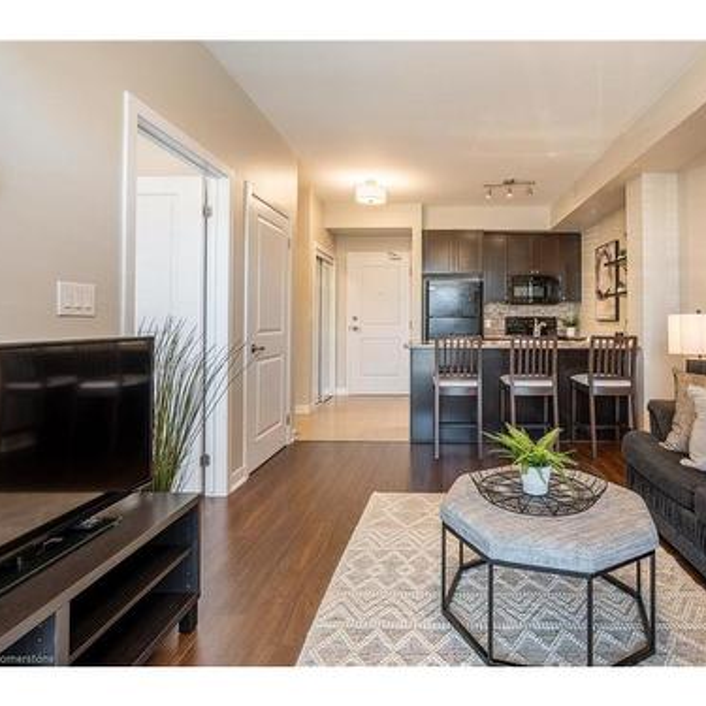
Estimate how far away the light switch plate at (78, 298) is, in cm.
185.1
